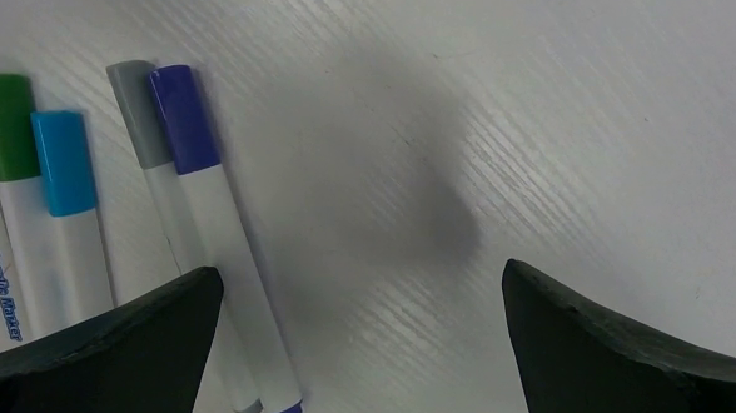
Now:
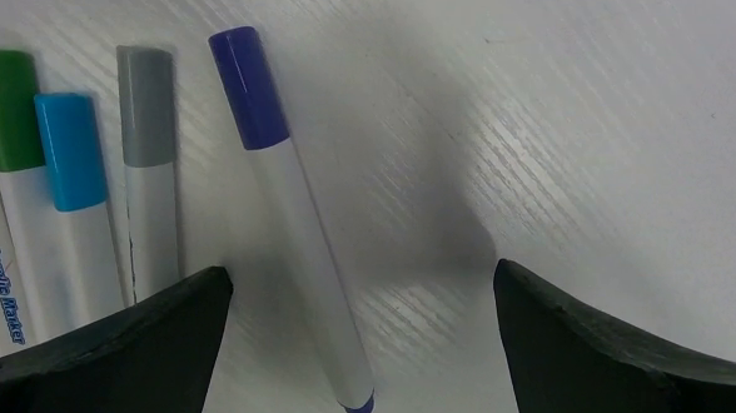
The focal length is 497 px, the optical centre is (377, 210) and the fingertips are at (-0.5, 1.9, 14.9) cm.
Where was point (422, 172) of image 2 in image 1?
[383, 175]
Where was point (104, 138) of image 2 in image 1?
[94, 150]
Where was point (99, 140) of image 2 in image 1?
[89, 152]
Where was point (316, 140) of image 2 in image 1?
[280, 149]
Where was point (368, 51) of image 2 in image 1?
[327, 68]
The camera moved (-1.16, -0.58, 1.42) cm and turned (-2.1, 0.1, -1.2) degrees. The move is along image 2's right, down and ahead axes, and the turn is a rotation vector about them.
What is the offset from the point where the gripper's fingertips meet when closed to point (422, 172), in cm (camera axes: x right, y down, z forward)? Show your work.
In image 1: (383, 175)
Lens distortion: small
Corrected for the turn = (383, 175) rotated by (2.1, -0.1, 1.2) degrees = (383, 157)
Disparity in x = 383 - 422 = -39 px
Pixels from centre = 383 - 377 = 6 px
Depth = (focal length × move right - pixels from centre × move ahead) / disparity = (497 × (-1.16) - 6 × 1.42) / (-39) = (-576.52 - 8.52) / (-39) = -585.04 / (-39) = 15.0 cm
Right of the camera = (x - centre x) × depth / focal length = (422 - 377) × 15.0 / 497 = 1.4 cm
Down from the camera = (y - centre y) × depth / focal length = (172 - 210) × 15.0 / 497 = -1.1 cm
Offset = (right, down, depth) - fingertips = (1.4, -1.1, 15.0) - (-0.5, 1.9, 14.9) = (1.9, -3.0, 0.1) cm
If I closed now, would that point be between the fingertips? no
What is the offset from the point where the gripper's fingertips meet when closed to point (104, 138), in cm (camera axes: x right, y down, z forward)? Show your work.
In image 1: (94, 150)
Lens distortion: small
Corrected for the turn = (94, 150) rotated by (2.1, -0.1, 1.2) degrees = (93, 125)
Disparity in y = 125 - 138 = -13 px
Pixels from centre = 125 - 210 = -85 px
Depth = (focal length × move down - pixels from centre × move ahead) / disparity = (497 × (-0.58) - (-85) × 1.42) / (-13) = (-288.26 - (-120.7)) / (-13) = -167.56 / (-13) = 12.9 cm
Right of the camera = (x - centre x) × depth / focal length = (104 - 377) × 12.9 / 497 = -7.1 cm
Down from the camera = (y - centre y) × depth / focal length = (138 - 210) × 12.9 / 497 = -1.9 cm
Offset = (right, down, depth) - fingertips = (-7.1, -1.9, 12.9) - (-0.5, 1.9, 14.9) = (-6.6, -3.8, -2.0) cm
If I closed now, would that point be between the fingertips? no
